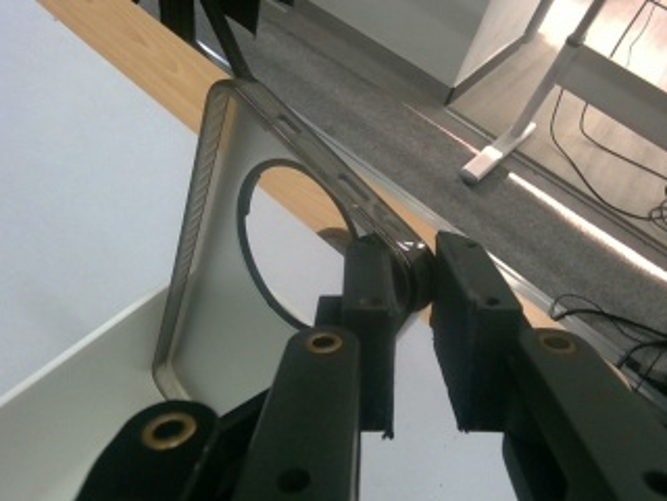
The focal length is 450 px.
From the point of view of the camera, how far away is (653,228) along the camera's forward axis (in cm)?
150.8

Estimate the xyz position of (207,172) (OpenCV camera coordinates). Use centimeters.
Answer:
(-4.1, -2.6, 15.4)

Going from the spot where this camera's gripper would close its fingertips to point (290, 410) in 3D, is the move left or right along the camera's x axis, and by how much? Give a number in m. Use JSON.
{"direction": "left", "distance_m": 0.023}

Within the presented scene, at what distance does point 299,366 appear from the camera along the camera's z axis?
0.065 meters

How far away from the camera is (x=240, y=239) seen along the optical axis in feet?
0.535

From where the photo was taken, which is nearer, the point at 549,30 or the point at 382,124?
the point at 382,124

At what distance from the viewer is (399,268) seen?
9.8 cm

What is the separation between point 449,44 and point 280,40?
622 millimetres

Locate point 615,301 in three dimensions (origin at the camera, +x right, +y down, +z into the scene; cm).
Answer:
(83.3, 15.1, 127.1)

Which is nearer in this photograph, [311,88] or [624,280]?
[624,280]

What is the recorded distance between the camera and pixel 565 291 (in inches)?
49.39

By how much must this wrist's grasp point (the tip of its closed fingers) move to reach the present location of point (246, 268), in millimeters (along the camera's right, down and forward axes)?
(-48, 0, 53)

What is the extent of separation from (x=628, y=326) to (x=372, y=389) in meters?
1.438

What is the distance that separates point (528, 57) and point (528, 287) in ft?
4.543

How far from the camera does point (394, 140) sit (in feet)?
4.885

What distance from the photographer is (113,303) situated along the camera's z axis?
0.933 ft

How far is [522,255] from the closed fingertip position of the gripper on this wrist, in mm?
1309

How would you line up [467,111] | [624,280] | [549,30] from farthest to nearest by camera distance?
[549,30], [467,111], [624,280]

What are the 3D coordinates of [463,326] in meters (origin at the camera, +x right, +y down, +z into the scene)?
(0.023, 0.013, 0.077)

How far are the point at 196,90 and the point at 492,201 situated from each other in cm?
115.6

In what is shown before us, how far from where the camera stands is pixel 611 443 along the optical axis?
0.158ft

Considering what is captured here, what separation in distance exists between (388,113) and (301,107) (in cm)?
30.8

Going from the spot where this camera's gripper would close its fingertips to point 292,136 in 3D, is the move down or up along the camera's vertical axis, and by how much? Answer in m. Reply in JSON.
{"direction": "up", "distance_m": 0.034}

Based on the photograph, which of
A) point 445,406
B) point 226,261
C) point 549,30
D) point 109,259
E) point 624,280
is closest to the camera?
point 226,261

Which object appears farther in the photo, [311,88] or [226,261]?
[311,88]

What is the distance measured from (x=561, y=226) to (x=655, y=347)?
442mm

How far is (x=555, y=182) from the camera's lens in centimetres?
154.3
